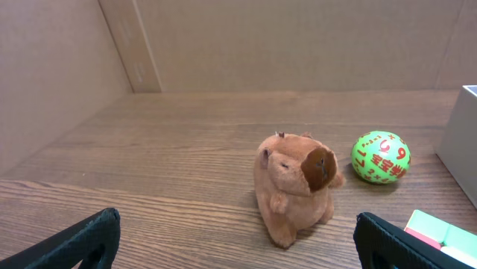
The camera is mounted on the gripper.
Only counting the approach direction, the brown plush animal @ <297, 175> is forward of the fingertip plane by 10.4 centimetres.
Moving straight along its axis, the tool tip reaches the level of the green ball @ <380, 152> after 17.1 centimetres.
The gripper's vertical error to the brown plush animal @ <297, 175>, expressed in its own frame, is 5.2 centimetres down.
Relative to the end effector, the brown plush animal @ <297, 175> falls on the right.
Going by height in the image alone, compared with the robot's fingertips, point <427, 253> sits lower.
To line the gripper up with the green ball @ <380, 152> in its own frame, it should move 16.4 centimetres right and 6.8 centimetres down.
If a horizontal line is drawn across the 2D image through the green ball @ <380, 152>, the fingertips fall below it.
